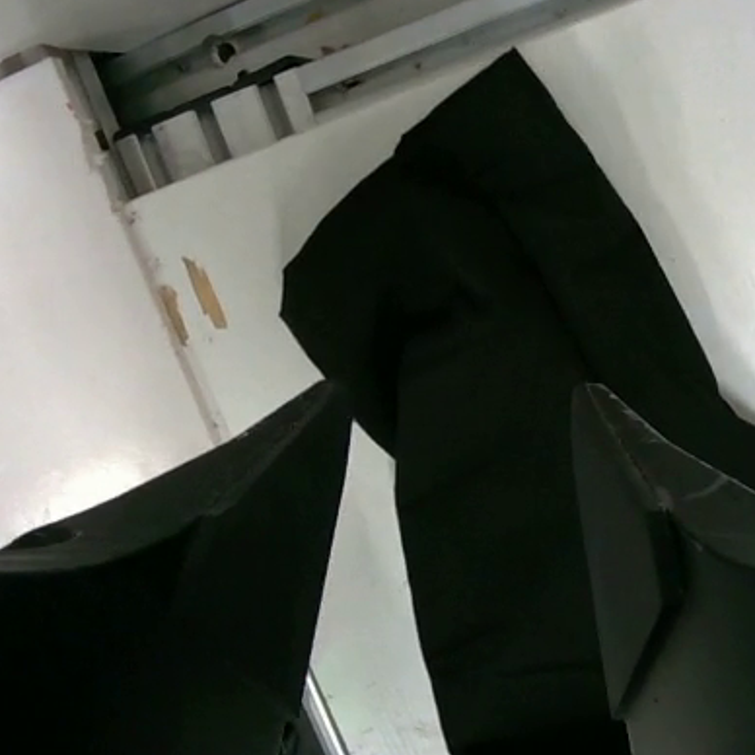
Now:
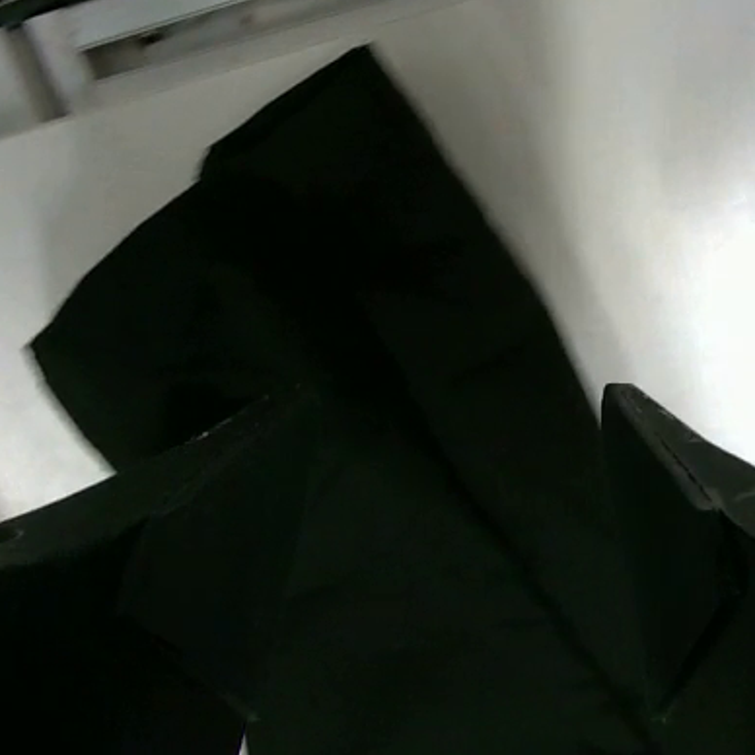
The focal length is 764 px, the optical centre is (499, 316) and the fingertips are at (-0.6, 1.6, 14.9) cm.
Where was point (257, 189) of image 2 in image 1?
[434, 160]
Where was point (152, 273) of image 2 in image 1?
[364, 221]
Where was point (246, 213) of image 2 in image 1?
[427, 175]
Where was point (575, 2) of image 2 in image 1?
[649, 19]
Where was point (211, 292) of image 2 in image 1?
[404, 230]
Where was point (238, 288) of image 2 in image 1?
[423, 225]
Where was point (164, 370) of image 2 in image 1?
[371, 290]
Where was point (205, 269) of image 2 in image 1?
[401, 213]
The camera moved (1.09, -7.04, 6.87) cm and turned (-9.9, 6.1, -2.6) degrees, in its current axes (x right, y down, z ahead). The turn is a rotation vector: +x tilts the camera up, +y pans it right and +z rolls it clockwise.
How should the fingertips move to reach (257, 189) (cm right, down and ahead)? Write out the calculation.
Same point in image 1: (434, 160)
Lens distortion: small
Corrected for the turn = (434, 160) rotated by (9.9, -6.1, 2.6) degrees = (356, 7)
Shift in y = 7 - 189 = -182 px
Pixels from centre = 7 - 316 = -309 px
Depth = (focal length · move down - pixels from centre · move ahead) / shift = (764 · (-7.04) - (-309) · 6.87) / (-182) = (-5378.56 - (-2122.83)) / (-182) = -3255.73 / (-182) = 17.9 cm
Right of the camera = (x - centre x) · depth / focal length = (257 - 499) · 17.9 / 764 = -5.7 cm
Down from the camera = (y - centre y) · depth / focal length = (189 - 316) · 17.9 / 764 = -3.0 cm
From the fingertips = (right, down, depth) - fingertips = (-5.7, -3.0, 17.9) - (-0.6, 1.6, 14.9) = (-5.1, -4.6, 3.0) cm
Between the fingers? no
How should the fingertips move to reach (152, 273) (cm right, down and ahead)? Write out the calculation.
Same point in image 1: (364, 221)
Lens distortion: small
Corrected for the turn = (364, 221) rotated by (9.9, -6.1, 2.6) degrees = (279, 70)
Shift in y = 70 - 273 = -203 px
Pixels from centre = 70 - 316 = -246 px
Depth = (focal length · move down - pixels from centre · move ahead) / shift = (764 · (-7.04) - (-246) · 6.87) / (-203) = (-5378.56 - (-1690.02)) / (-203) = -3688.54 / (-203) = 18.2 cm
Right of the camera = (x - centre x) · depth / focal length = (152 - 499) · 18.2 / 764 = -8.3 cm
Down from the camera = (y - centre y) · depth / focal length = (273 - 316) · 18.2 / 764 = -1.0 cm
From the fingertips = (right, down, depth) - fingertips = (-8.3, -1.0, 18.2) - (-0.6, 1.6, 14.9) = (-7.7, -2.6, 3.3) cm
Between the fingers? no
